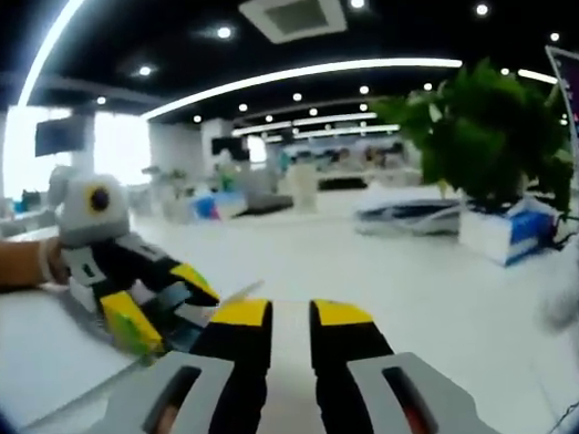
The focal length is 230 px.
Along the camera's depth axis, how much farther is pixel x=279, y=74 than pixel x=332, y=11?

Roughly 1.8 m farther from the camera.

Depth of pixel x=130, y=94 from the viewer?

Roughly 3.4 m.

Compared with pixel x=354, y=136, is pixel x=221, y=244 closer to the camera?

Yes.

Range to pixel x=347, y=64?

I'd say 3.4 m.

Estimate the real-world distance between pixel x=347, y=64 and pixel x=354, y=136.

My estimate is 1.8 m.

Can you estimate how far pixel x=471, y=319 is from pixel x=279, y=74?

Best guess: 4.4 m.

